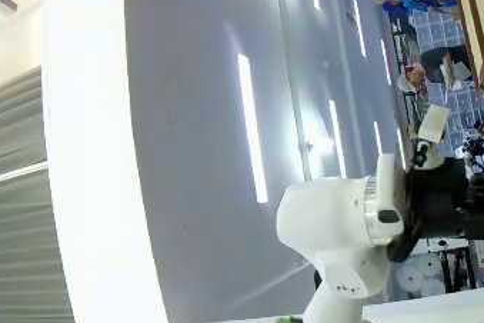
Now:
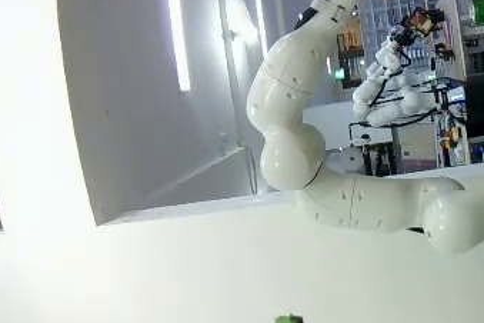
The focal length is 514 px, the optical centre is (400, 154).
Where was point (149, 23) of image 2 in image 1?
[224, 138]
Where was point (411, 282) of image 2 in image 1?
out of view
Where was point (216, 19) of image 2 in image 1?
[292, 130]
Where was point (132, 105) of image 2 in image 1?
[208, 218]
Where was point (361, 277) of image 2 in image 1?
out of view
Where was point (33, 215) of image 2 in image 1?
[108, 320]
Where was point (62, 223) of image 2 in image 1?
out of view
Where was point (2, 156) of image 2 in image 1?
[78, 262]
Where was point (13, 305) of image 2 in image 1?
out of view
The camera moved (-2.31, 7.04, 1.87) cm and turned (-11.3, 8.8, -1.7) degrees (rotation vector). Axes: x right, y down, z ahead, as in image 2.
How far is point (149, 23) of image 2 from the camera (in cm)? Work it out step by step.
In image 1: (224, 138)
Lens distortion: too large to triangulate
Depth ≈ 304.7 cm
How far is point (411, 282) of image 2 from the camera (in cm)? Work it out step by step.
In image 1: out of view, so can't triangulate
Depth ≈ 215.8 cm
